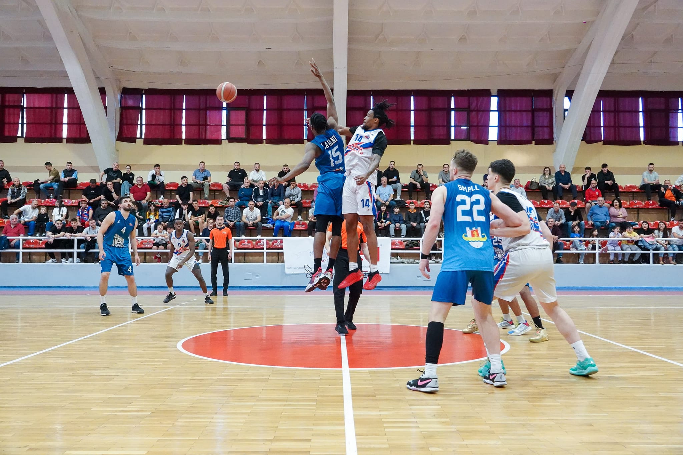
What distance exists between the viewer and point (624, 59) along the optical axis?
21.2 meters

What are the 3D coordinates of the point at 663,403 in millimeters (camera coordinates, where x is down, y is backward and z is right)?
(1274, -3750, 2332)

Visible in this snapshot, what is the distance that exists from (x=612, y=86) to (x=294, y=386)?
23.2 metres

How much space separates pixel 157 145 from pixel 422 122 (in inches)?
457

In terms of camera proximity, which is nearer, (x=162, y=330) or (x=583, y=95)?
(x=162, y=330)

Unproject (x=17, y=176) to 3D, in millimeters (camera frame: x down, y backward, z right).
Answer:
(-2093, -21219, -13279)

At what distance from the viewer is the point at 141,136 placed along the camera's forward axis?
2255cm

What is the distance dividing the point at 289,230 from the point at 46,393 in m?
13.2

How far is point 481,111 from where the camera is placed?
2267 cm

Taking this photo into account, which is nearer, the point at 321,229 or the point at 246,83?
the point at 321,229

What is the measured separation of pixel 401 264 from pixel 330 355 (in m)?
10.8

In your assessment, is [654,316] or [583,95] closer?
[654,316]

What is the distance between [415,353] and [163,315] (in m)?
5.24

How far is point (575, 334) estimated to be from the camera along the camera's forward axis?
4680mm

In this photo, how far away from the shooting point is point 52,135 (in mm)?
22172

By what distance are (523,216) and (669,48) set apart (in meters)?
20.4

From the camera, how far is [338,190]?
22.0ft

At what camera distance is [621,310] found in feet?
33.6

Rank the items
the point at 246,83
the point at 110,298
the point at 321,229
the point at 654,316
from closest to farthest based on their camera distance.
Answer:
the point at 321,229, the point at 654,316, the point at 110,298, the point at 246,83

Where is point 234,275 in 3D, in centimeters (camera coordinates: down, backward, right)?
(149, -1620, -336)

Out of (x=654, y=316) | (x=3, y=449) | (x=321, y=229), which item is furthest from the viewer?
(x=654, y=316)

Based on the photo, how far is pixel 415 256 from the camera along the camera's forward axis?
17656mm

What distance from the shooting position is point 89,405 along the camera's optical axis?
3656mm
